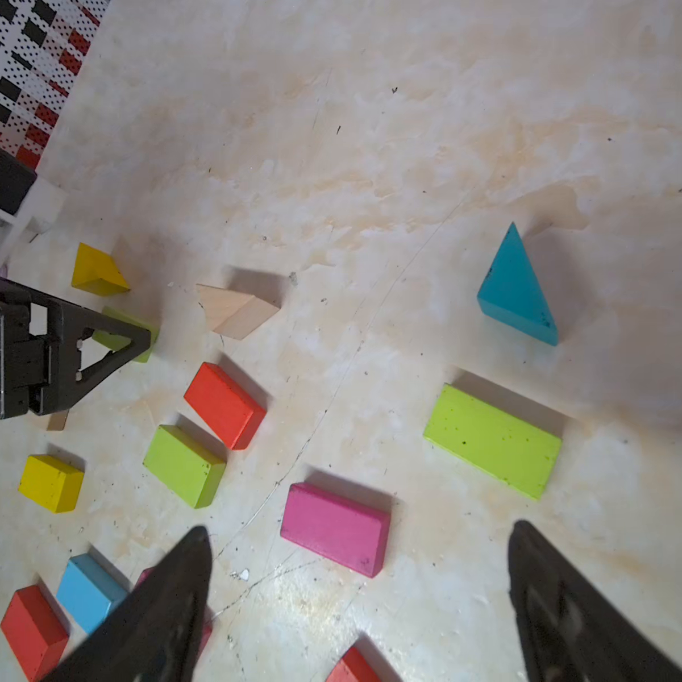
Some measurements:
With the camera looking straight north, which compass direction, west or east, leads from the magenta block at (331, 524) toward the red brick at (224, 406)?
west
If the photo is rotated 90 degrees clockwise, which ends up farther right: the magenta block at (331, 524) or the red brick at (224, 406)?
the red brick
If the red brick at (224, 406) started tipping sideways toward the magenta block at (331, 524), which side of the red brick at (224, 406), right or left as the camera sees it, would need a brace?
right
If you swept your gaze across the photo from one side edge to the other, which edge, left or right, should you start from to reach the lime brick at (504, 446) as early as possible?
right
